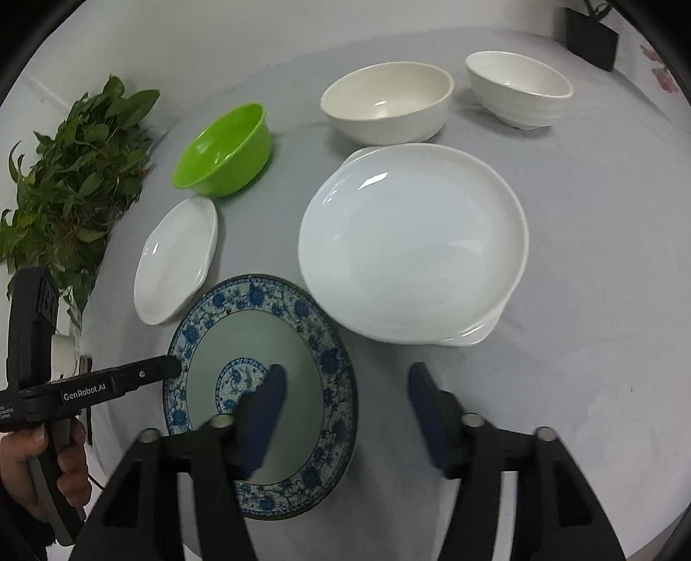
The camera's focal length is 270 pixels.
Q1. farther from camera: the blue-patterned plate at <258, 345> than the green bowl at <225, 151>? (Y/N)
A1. N

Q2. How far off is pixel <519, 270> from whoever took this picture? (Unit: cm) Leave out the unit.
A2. 13.4

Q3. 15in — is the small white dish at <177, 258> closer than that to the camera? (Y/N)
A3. Y

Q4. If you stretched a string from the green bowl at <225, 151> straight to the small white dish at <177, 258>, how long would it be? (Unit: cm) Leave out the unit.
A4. 14.3

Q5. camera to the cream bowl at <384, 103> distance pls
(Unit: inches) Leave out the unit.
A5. 8.4

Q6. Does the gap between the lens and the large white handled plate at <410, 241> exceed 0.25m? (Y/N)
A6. N

